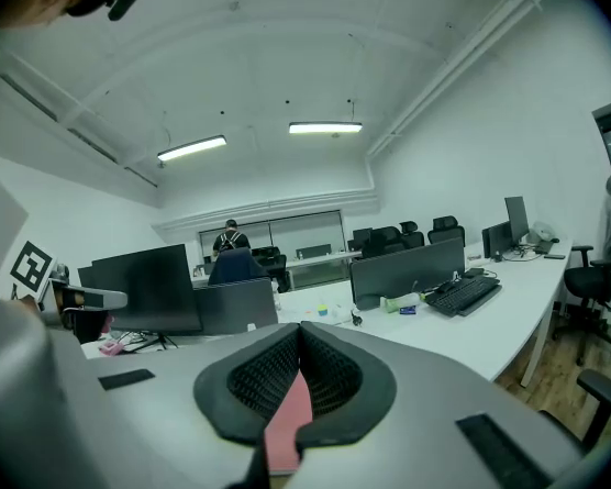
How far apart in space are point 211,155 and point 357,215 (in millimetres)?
3648

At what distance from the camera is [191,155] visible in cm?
284.6

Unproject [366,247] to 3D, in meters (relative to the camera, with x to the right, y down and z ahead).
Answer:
(0.595, 0.034, 1.568)

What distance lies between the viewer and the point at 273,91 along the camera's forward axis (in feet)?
6.23

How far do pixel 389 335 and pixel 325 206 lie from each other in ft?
11.67

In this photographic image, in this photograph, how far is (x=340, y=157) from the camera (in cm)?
375.8

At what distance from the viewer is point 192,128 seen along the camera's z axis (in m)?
2.15

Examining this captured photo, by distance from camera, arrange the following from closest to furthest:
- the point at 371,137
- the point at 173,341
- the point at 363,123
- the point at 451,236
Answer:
the point at 173,341, the point at 451,236, the point at 363,123, the point at 371,137

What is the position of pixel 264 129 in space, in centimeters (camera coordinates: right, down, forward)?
(-76.9, -217.9, 268.4)

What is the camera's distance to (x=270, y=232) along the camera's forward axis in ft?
12.68

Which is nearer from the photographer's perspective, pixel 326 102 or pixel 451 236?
pixel 451 236

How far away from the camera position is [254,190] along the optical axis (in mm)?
3571

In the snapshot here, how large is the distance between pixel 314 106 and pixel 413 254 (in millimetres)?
2890

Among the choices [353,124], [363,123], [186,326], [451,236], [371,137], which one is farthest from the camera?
[371,137]

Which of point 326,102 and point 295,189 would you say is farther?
point 295,189

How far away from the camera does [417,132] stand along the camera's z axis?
86.52 inches

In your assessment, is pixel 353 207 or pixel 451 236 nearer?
pixel 451 236

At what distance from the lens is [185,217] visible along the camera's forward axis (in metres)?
2.95

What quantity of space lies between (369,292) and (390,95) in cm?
330.8

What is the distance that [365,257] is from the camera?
1.55 metres

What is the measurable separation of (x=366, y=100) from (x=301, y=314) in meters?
3.38

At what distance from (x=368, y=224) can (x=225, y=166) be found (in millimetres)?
3718

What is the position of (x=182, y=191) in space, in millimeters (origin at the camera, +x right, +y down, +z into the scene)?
(-2962, -1265, 3339)
